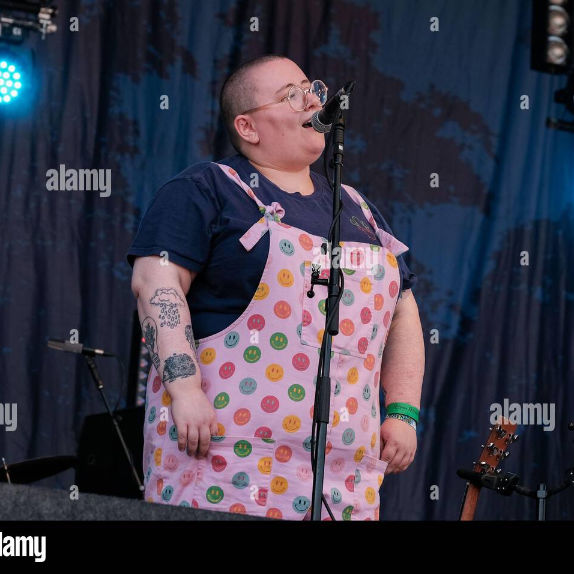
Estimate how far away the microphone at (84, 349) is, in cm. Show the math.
Opposite edges: (47, 342), (114, 355)
True size across the line of sight ~ 27.0 cm
Size in pixels = sqrt((114 - 47)**2 + (355 - 342)**2) = 68 px
Focal length ~ 960 px
Depth = focal length * true size / size in pixels = 960 * 27.0 / 68 = 381.2 cm
